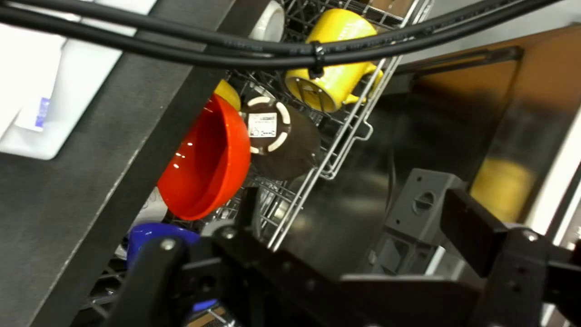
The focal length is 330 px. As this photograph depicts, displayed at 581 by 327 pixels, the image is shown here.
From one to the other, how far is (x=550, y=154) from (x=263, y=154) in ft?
1.014

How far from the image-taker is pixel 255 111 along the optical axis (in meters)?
0.361

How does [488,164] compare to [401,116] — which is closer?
[488,164]

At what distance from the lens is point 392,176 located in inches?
22.75

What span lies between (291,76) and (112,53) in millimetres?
225

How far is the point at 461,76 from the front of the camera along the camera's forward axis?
1.815 ft

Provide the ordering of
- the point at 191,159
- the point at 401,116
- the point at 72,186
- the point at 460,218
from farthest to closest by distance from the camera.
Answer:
1. the point at 401,116
2. the point at 191,159
3. the point at 72,186
4. the point at 460,218

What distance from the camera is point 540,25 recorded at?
462mm

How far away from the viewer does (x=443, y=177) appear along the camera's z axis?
45.9 centimetres

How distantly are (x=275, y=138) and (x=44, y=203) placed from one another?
0.204m

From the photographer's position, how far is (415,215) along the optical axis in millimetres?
466

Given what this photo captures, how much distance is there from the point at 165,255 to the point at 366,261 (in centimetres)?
46.8

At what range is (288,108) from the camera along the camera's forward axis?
0.359 metres

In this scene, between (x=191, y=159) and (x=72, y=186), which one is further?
(x=191, y=159)

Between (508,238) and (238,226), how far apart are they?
0.093m

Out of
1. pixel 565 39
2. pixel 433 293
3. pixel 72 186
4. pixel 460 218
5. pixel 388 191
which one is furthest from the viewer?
pixel 388 191

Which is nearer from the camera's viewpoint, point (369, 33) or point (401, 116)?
point (369, 33)

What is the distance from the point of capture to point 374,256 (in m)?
0.504

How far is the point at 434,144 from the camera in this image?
0.530m

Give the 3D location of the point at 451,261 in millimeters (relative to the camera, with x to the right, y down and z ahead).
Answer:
(187, 114, 387)

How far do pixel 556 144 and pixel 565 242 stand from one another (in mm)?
105

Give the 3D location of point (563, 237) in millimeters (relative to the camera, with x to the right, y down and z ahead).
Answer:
(264, 72, 323)

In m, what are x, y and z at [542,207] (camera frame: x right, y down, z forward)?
(0.255, 0.045, 0.337)
